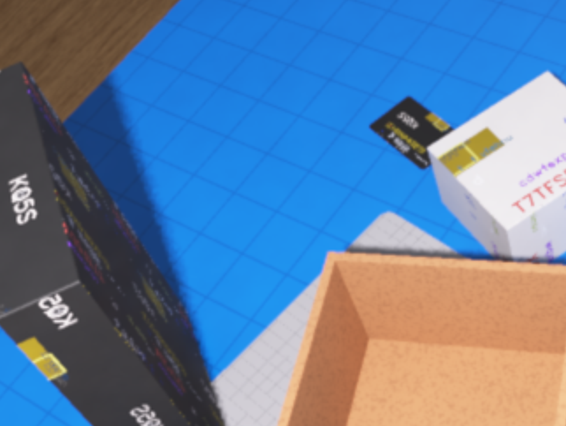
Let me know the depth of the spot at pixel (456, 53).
About 1131mm
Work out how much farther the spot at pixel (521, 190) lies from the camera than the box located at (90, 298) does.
About 241mm
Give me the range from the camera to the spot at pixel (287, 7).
About 1247mm
